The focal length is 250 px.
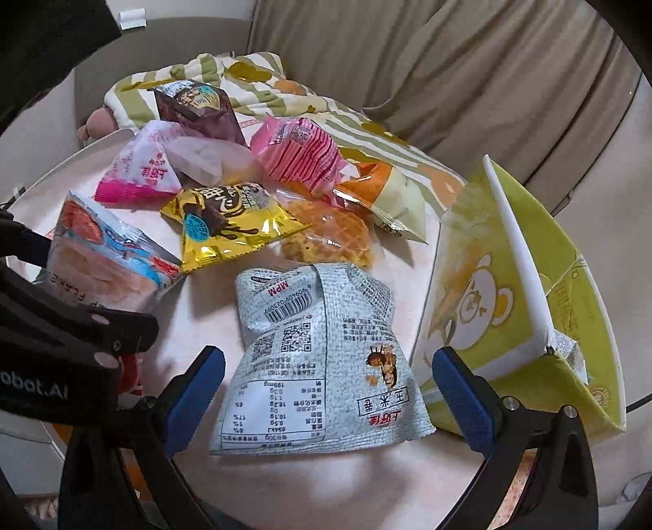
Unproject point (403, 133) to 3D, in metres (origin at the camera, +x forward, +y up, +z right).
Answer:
(1.183, 0.810, 0.427)

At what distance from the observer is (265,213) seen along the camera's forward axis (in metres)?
0.164

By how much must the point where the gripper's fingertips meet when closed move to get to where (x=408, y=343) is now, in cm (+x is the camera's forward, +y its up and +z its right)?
(6.6, -1.7, 6.7)

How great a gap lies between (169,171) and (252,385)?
19.5 cm

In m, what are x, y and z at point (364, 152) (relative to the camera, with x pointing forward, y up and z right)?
(0.804, 0.447, 0.136)

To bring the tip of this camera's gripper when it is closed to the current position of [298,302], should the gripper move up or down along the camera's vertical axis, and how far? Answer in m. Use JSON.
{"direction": "up", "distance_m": 0.023}

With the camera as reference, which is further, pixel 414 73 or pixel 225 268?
pixel 414 73

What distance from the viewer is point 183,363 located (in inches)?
5.08

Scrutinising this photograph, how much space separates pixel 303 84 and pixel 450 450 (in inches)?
68.62

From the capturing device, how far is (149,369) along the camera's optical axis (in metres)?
0.117

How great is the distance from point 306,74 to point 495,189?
5.167 feet

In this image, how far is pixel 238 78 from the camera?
2.535ft

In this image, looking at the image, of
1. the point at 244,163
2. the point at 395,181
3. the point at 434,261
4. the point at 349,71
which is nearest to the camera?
the point at 244,163

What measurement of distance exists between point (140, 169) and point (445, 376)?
0.273 m

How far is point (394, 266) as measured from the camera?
9.57 inches

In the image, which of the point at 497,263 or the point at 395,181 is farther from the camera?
the point at 395,181

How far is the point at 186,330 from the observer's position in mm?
141

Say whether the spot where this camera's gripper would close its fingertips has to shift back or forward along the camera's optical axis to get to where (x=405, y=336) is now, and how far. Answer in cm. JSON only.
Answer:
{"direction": "forward", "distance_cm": 6.8}

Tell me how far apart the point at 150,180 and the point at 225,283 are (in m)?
0.126

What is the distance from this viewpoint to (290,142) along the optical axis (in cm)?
20.7

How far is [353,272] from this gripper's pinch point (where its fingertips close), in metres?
0.043

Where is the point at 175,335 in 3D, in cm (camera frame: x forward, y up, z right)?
(13.6, -3.7, -9.7)

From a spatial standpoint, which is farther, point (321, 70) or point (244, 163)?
point (321, 70)

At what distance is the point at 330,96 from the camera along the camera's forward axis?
4.048 feet

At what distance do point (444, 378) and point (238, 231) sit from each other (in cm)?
14.0

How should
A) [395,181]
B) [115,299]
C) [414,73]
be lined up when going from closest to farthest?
[115,299]
[395,181]
[414,73]

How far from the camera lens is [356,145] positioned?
2.736 ft
